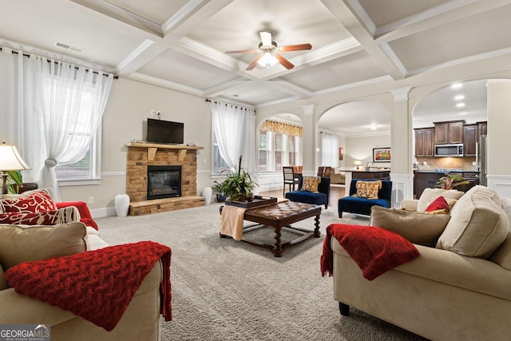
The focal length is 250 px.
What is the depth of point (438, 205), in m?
1.97
